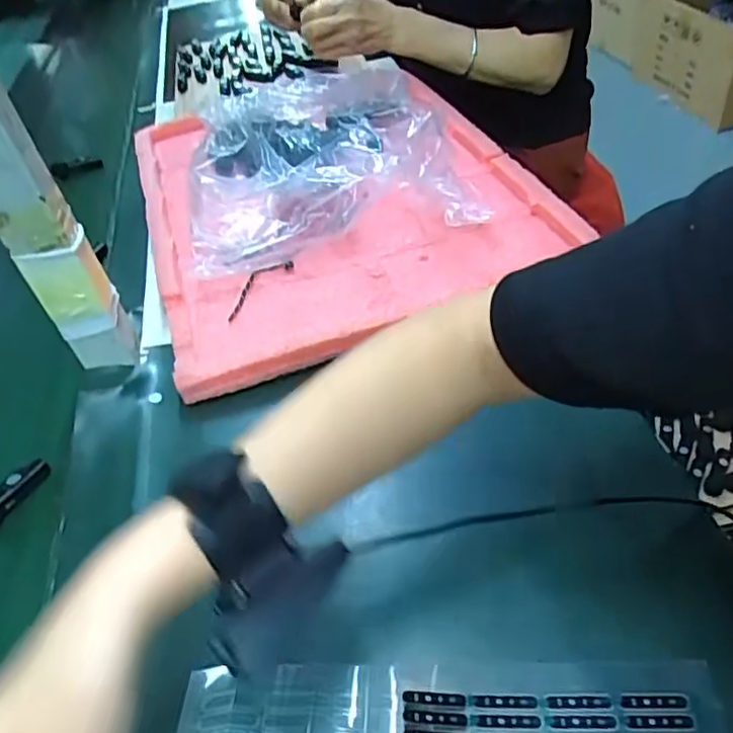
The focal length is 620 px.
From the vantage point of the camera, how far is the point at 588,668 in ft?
1.068

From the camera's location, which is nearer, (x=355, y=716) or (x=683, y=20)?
(x=355, y=716)

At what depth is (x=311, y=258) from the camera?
57.4 centimetres

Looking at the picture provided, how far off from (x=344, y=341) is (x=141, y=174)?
408 mm

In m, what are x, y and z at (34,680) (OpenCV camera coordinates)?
(-0.119, 0.113, 0.223)

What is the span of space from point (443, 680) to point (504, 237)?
1.305 feet

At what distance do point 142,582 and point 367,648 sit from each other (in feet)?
0.510

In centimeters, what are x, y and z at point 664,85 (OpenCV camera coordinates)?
(99.8, -94.1, 207.5)

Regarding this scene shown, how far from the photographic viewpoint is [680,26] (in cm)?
202.8

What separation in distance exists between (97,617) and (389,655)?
16.9 centimetres

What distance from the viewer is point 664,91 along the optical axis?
81.84 inches

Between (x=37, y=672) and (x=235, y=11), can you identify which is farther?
(x=235, y=11)

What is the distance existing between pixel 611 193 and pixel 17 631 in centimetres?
110.0

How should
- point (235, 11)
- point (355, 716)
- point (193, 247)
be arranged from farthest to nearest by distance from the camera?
point (235, 11)
point (193, 247)
point (355, 716)

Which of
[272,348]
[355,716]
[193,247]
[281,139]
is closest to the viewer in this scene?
[355,716]

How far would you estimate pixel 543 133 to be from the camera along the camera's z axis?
99.9cm

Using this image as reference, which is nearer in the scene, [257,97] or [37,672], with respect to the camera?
[37,672]

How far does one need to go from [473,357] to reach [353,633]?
6.75 inches

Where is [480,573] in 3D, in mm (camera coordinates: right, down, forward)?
(69, 126, 376)

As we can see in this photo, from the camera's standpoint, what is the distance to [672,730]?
301mm

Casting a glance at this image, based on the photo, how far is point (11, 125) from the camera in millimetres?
390

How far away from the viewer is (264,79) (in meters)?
0.979

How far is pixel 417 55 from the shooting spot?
84.6 cm
